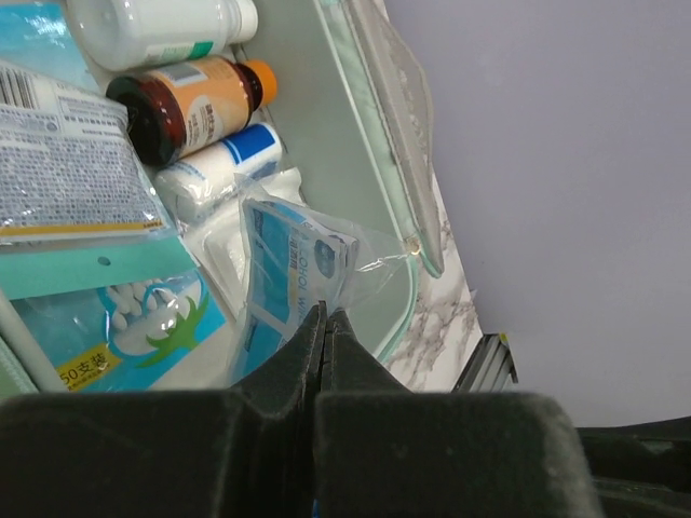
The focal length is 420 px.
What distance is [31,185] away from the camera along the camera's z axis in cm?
15.4

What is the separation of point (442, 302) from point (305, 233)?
1.270 feet

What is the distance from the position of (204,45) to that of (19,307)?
0.529 ft

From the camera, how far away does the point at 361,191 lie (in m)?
0.293

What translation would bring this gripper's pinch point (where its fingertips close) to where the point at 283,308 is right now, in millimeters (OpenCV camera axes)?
(-20, -1, 24)

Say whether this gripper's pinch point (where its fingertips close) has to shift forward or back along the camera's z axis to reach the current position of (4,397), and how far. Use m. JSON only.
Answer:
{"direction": "back", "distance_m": 0.030}

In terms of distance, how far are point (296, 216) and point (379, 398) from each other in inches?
5.26

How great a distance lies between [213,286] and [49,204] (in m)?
0.107

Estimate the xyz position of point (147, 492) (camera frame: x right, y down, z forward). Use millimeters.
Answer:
(-14, 16, 29)

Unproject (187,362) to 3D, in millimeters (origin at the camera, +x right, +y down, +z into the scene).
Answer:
(-91, 55, 237)

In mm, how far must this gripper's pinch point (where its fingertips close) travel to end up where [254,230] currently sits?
51

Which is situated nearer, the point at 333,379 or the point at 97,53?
the point at 333,379

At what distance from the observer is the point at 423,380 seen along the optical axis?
1.515 feet

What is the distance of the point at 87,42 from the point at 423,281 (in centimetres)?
37.4

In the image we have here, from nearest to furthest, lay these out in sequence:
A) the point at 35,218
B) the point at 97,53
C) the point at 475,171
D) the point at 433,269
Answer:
1. the point at 35,218
2. the point at 97,53
3. the point at 433,269
4. the point at 475,171

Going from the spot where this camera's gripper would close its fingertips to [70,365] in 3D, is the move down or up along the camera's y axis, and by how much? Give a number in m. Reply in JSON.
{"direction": "down", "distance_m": 0.023}

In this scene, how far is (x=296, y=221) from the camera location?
0.527 feet

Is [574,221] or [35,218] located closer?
[35,218]

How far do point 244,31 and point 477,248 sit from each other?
448 millimetres

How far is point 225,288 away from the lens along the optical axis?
254 millimetres

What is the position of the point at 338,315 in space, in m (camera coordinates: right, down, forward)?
(-0.003, 0.016, 0.134)

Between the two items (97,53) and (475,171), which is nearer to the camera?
(97,53)

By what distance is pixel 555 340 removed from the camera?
60.7cm

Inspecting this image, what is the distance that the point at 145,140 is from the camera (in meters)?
0.209

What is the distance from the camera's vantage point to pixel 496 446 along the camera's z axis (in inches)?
1.23

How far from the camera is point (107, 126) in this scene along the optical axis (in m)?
0.183

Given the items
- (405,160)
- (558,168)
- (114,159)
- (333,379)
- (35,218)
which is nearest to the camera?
(333,379)
